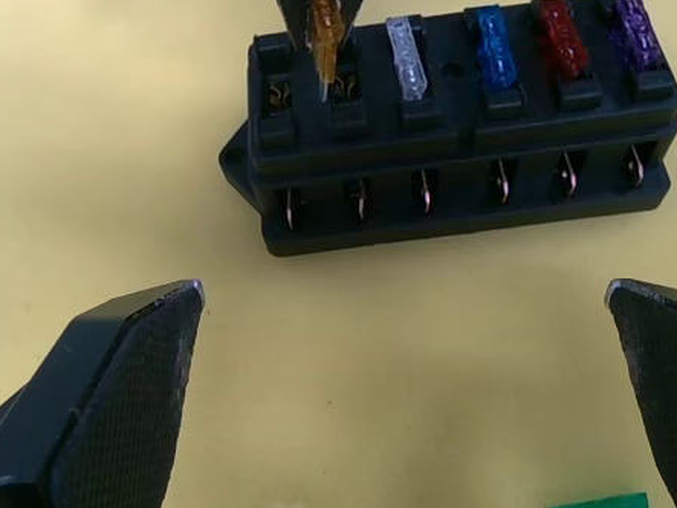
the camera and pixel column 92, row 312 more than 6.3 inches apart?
No.
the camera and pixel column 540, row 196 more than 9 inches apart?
No.
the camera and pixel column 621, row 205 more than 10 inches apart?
No.
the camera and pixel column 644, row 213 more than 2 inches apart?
Yes.
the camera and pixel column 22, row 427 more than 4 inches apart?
No.
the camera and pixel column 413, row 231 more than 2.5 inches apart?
Yes.
